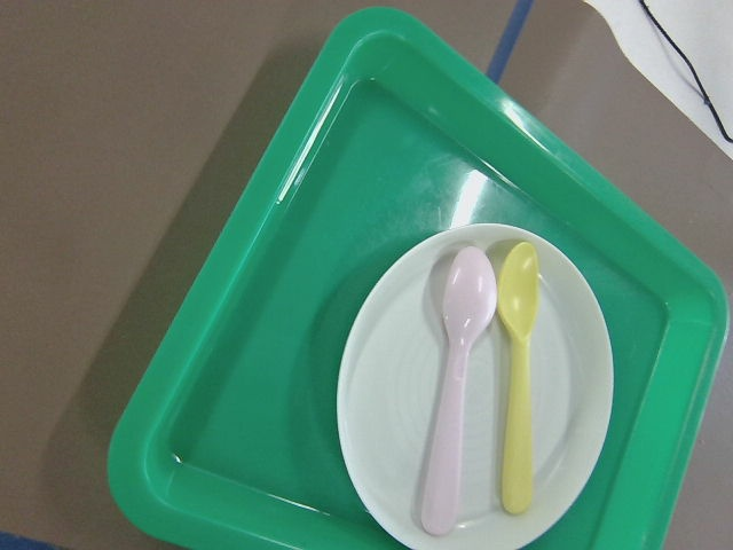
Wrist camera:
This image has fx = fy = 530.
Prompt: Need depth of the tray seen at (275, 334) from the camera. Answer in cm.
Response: That's 28.7 cm.

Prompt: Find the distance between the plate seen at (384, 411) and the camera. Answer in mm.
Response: Roughly 297 mm.

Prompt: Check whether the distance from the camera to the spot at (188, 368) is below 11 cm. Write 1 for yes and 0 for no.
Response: 0

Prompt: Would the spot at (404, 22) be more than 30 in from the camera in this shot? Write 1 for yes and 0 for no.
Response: 0

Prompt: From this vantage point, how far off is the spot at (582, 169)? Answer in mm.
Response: The camera is 326 mm from the spot at (582, 169).

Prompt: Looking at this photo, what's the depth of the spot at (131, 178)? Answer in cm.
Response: Approximately 27.1 cm.

